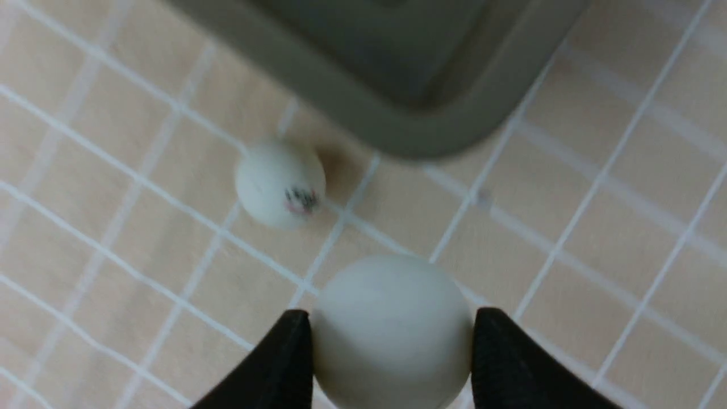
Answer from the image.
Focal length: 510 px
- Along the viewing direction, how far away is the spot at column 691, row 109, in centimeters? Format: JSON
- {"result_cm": 24}
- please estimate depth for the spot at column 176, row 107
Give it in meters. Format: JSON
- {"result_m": 0.25}
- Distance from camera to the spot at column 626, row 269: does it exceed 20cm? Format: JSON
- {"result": true}
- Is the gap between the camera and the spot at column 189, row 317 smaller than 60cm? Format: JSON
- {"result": true}
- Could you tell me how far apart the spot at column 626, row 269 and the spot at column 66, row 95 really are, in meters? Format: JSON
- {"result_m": 0.28}
